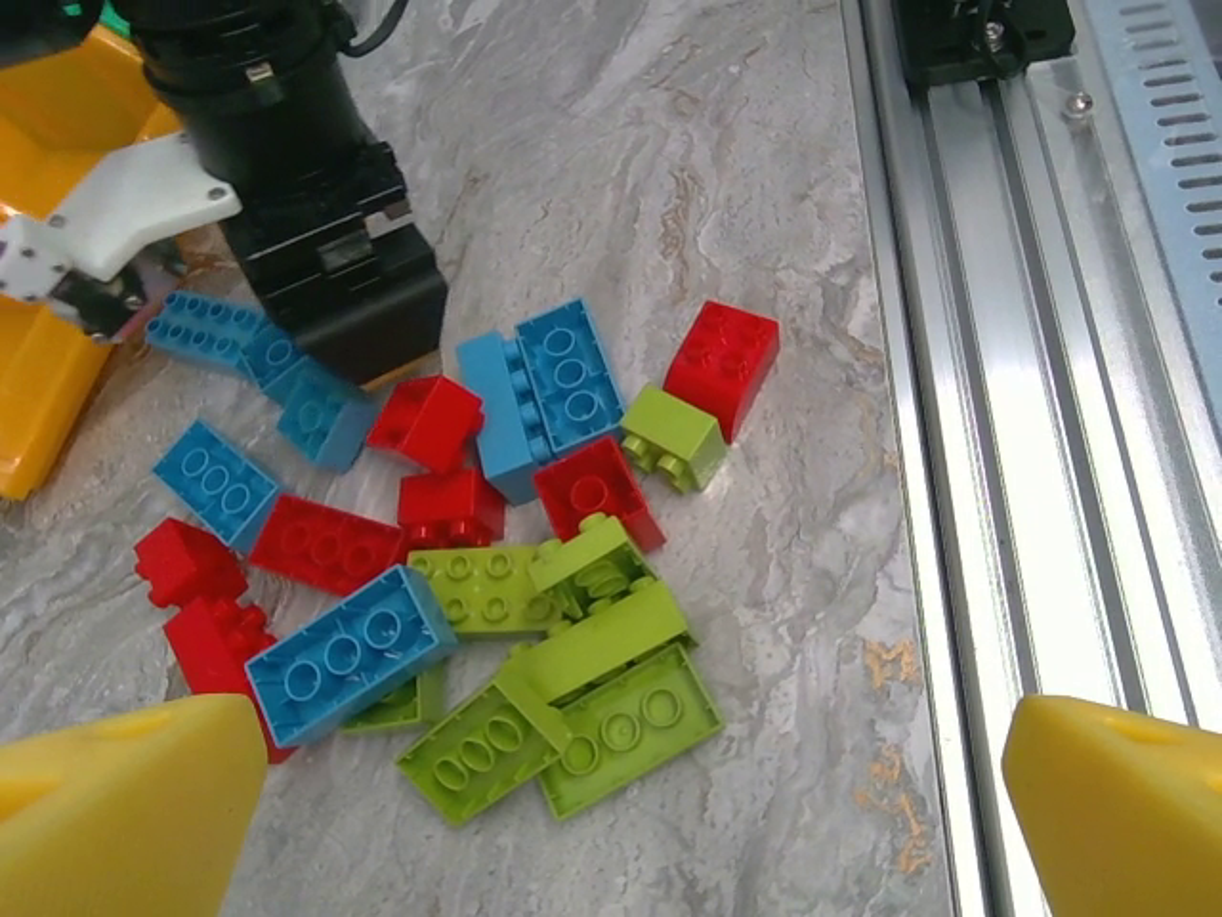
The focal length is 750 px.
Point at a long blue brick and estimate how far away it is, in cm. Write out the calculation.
Location: (510, 440)
Edge pixels: (478, 336), (530, 502)
Span in pixels = sqrt((530 - 478)^2 + (502 - 336)^2) = 174 px
Actual span ≈ 7.1 cm
Distance from the camera = focal length * actual span / span in pixels = 750 * 7.1 / 174 = 30.6 cm
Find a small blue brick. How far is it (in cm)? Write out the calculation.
Location: (388, 631)
Edge pixels: (321, 615), (376, 700)
Span in pixels = sqrt((376 - 321)^2 + (700 - 615)^2) = 101 px
Actual span ≈ 3.4 cm
Distance from the camera = focal length * actual span / span in pixels = 750 * 3.4 / 101 = 25.2 cm
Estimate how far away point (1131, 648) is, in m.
0.236
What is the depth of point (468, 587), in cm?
27.6
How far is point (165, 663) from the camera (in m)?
0.317
